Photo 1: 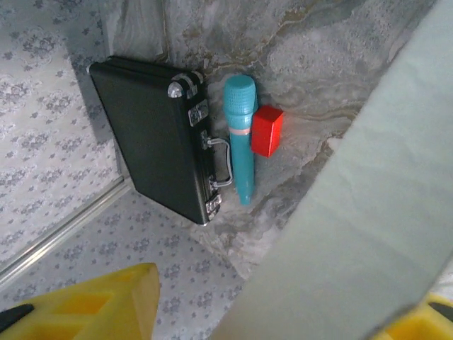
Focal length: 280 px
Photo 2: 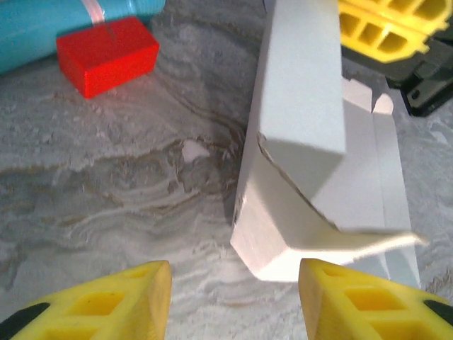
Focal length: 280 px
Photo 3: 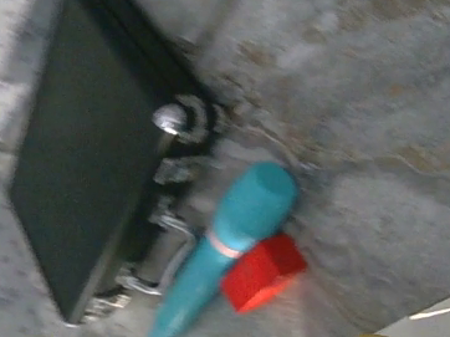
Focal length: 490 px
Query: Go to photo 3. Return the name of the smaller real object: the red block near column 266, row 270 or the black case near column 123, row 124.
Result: red block
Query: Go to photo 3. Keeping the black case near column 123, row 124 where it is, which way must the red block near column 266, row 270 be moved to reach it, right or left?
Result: left
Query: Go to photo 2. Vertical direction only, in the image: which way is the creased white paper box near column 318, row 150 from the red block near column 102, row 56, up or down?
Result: down
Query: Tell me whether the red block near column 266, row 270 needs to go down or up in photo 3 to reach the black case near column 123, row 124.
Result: up
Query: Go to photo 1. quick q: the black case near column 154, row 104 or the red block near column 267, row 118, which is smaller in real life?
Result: red block
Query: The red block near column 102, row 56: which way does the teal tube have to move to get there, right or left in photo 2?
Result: right
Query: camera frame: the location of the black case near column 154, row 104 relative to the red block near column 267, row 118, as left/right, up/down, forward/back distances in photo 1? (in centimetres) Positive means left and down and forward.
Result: (15.5, -3.0, 5.1)
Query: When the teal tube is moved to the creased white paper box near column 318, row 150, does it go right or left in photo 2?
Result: right
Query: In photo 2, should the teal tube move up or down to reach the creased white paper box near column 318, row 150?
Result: down
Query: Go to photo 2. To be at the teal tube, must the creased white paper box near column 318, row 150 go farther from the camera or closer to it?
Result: farther
